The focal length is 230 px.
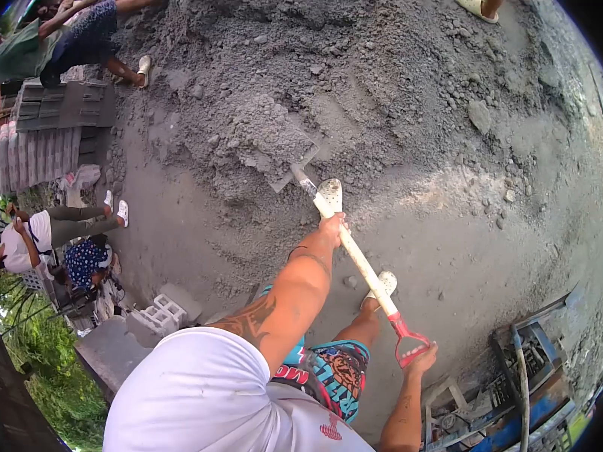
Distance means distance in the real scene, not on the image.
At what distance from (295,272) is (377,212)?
2.766ft

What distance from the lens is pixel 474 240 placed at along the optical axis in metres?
1.01

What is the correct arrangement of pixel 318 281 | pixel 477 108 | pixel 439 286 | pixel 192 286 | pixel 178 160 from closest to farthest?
1. pixel 318 281
2. pixel 477 108
3. pixel 439 286
4. pixel 178 160
5. pixel 192 286

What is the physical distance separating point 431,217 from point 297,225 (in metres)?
0.71

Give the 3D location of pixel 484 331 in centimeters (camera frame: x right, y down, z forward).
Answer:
(130.1, 71.4, 112.6)

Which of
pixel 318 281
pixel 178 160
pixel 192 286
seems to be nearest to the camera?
pixel 318 281

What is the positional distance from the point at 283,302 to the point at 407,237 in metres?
1.03

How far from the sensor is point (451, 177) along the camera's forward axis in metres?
0.99

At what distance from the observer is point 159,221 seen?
1.65 m

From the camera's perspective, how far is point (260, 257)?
131.1cm

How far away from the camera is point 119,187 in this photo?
1.71 metres

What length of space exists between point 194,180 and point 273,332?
1392mm

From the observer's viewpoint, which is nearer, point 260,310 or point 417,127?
point 260,310

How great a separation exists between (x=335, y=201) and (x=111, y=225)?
1840mm

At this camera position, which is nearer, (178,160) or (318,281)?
(318,281)

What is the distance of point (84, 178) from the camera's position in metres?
1.60

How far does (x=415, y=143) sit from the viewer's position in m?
0.87

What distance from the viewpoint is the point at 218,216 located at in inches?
54.98

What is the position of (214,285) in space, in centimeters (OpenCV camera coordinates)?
(-63.5, 43.5, 158.0)

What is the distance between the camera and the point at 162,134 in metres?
1.28

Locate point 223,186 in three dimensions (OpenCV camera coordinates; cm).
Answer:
(-39.2, -20.4, 112.0)

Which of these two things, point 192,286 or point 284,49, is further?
point 192,286

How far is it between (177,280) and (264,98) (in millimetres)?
1673
